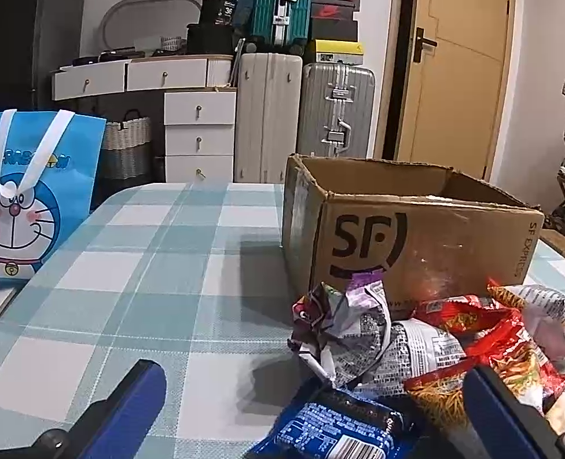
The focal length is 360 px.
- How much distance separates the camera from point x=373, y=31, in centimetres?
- About 270.1 cm.
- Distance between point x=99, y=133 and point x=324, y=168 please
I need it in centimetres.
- It comes to 43.8 cm.
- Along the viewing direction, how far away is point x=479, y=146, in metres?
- It's about 2.991 m away.
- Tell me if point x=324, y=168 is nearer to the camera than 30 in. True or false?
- true
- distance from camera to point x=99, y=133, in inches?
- Maybe 23.7 in.
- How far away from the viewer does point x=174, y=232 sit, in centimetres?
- It's roughly 53.3 cm from the lens.
